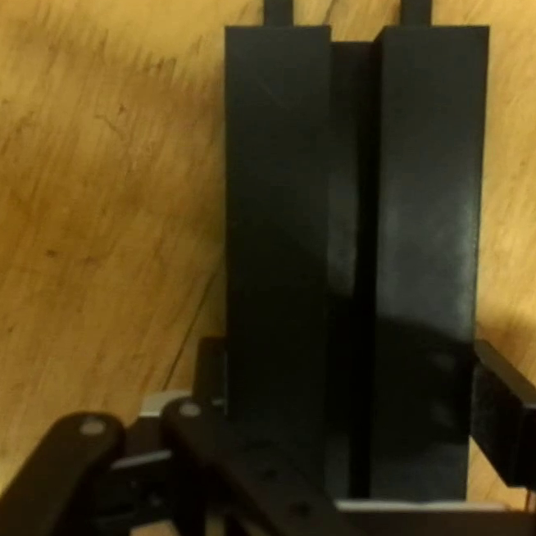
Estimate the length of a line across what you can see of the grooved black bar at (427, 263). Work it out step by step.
Actual size ≈ 2.6 cm
Opposite edges: (376, 262), (476, 264)
Size in the image = √((476 − 376)² + (264 − 262)²) = 100 px
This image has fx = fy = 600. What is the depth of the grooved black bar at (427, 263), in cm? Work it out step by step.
Distance from the camera = focal length × actual size ÷ size in the image = 600 × 2.6 ÷ 100 = 15.6 cm
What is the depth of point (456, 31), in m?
0.144
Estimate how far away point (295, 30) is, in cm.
14.2
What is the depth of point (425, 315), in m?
0.155
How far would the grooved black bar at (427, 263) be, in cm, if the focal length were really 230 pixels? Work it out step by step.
Distance from the camera = focal length × actual size ÷ size in the image = 230 × 2.6 ÷ 100 = 6.0 cm
